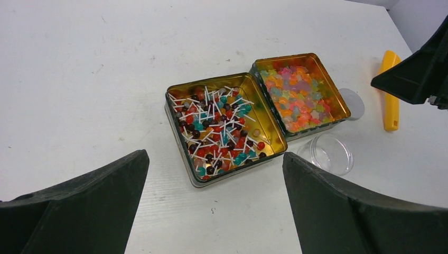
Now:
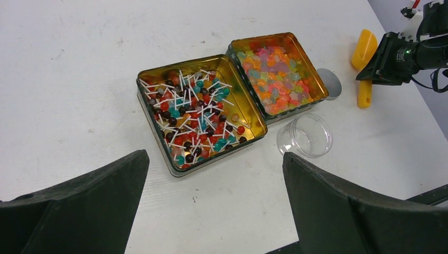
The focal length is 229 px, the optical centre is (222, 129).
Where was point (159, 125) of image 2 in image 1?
[183, 137]
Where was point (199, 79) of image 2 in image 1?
[223, 95]
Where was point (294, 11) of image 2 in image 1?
[317, 33]
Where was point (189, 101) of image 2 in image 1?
[212, 116]
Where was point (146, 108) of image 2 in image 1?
[172, 120]
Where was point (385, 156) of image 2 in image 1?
[411, 180]
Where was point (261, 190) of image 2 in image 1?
[279, 206]
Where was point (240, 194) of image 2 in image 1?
[257, 209]
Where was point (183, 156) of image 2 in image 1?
[204, 168]
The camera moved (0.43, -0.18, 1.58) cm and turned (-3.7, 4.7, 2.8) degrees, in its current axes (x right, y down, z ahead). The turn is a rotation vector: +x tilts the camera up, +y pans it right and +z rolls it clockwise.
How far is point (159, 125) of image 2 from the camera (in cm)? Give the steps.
Match in image 1: (183, 137)
Lens distortion: small
Without the rotation = (183, 137) rotated by (3.7, -4.7, -2.8) degrees = (163, 125)
Parallax in x = 163 − 159 = 4 px, too small to triangulate
Depth ≈ 36.7 cm
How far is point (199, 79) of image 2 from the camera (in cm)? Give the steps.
Match in image 1: (223, 95)
Lens distortion: small
Without the rotation = (223, 95) rotated by (3.7, -4.7, -2.8) degrees = (202, 80)
Parallax in x = 202 − 199 = 3 px, too small to triangulate
Depth ≈ 43.3 cm
